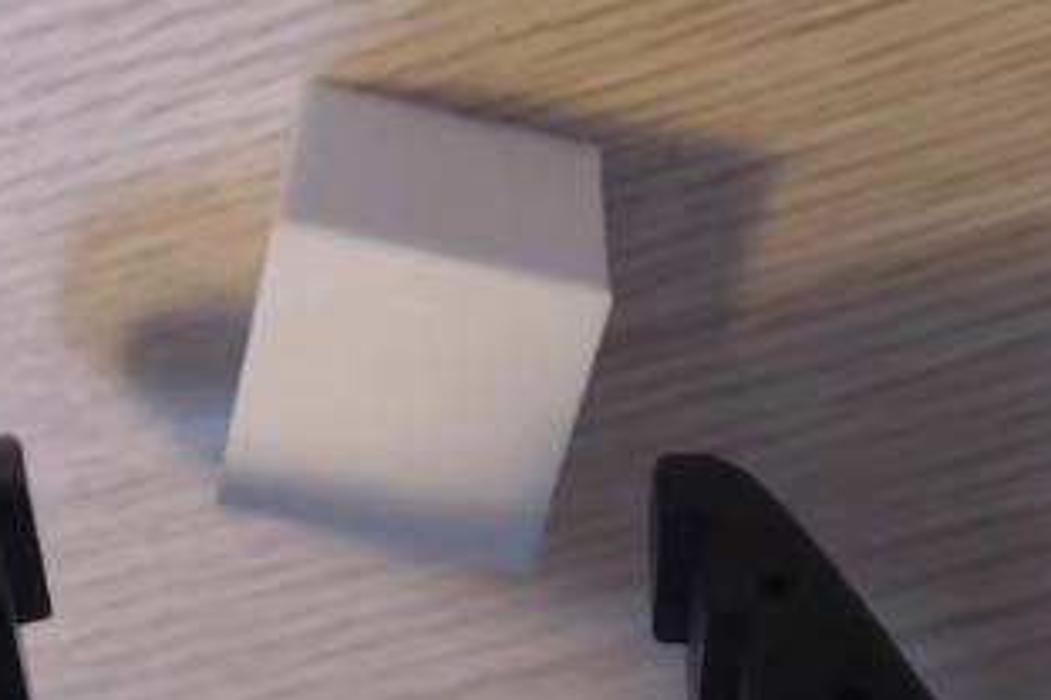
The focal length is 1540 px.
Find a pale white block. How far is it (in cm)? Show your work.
Pixel: (419, 348)
Endpoints: (259, 291), (590, 367)
Size in the image = √((590 − 259)² + (367 − 291)²) = 340 px
Real size ≈ 2.5 cm
Depth = focal length × real size / size in the image = 1540 × 2.5 / 340 = 11.3 cm
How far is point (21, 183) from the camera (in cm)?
14.4
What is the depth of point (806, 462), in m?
0.15
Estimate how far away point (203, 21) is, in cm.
13.9
